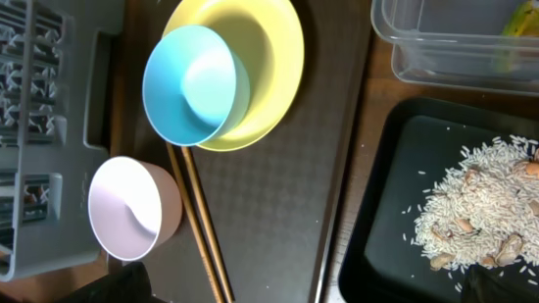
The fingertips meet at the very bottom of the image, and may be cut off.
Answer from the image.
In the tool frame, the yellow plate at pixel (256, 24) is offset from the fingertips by 0.050 meters to the left, 0.077 meters up and 0.299 meters forward.
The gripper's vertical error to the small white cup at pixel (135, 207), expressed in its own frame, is 0.138 meters down.
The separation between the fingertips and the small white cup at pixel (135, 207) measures 0.384 meters.
